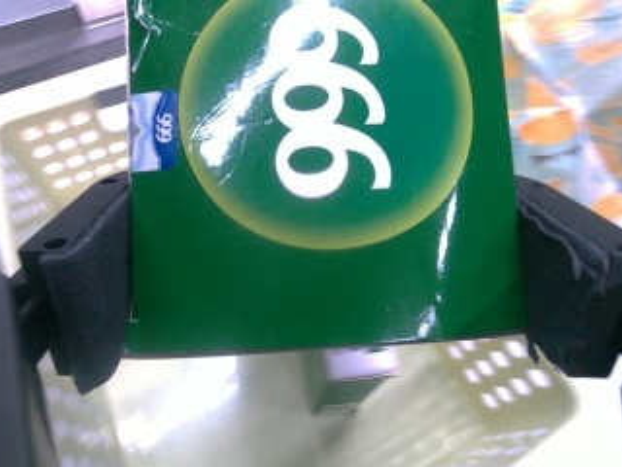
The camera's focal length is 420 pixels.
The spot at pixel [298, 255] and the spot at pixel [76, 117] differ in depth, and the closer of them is the spot at pixel [298, 255].
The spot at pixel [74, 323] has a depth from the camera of 6.9 cm.
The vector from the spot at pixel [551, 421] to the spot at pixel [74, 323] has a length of 20.4 cm.
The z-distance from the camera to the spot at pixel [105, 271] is 7.6 cm.
